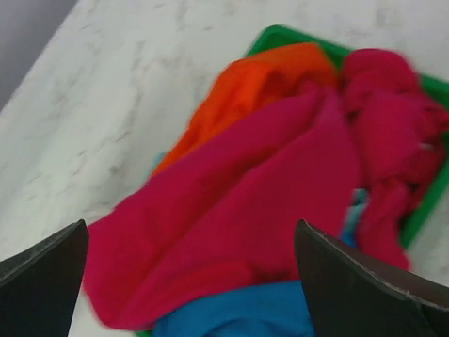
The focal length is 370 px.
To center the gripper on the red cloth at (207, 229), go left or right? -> Right.
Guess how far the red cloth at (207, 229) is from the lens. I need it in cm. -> 25.7 centimeters.
